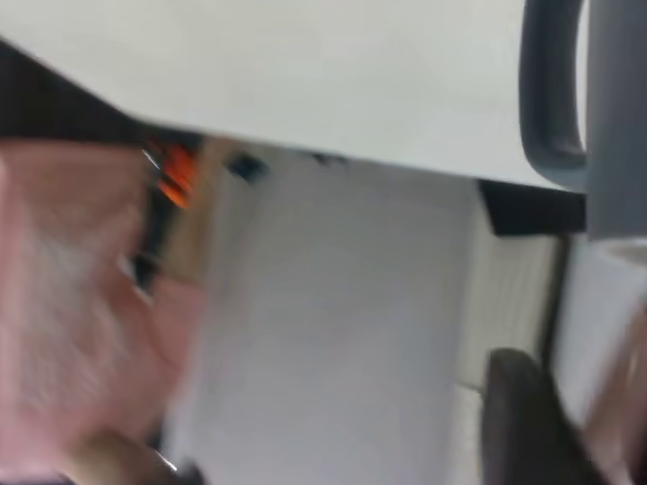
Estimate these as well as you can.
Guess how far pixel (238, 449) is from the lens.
1.52 m
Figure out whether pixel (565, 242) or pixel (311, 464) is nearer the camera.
pixel (565, 242)
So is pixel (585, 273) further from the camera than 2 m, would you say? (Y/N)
N
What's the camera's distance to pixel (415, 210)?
1.49 m
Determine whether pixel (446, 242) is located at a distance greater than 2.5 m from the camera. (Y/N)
N
